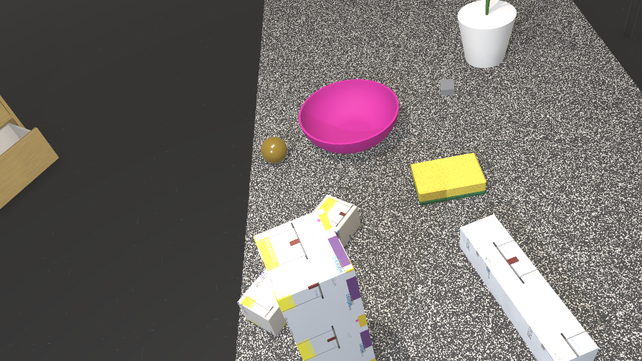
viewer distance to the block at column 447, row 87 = 83.5 cm
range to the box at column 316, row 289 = 42.2 cm
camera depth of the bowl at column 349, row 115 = 83.9 cm
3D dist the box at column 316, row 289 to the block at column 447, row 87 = 51.5 cm
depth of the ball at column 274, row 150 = 77.2 cm
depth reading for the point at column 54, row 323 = 150.9 cm
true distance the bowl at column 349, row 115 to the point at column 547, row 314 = 43.0 cm
